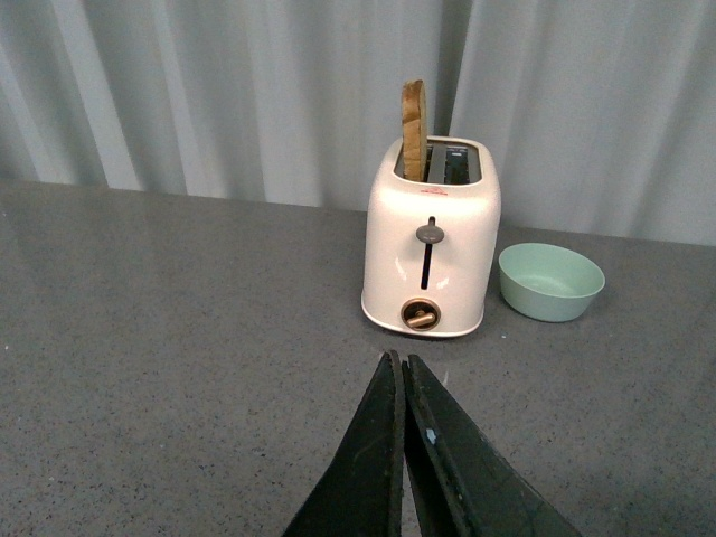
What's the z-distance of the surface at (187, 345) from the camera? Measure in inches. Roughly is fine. about 18 in
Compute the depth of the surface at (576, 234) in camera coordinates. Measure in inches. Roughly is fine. about 28 in
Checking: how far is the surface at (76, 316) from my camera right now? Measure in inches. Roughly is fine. about 20 in
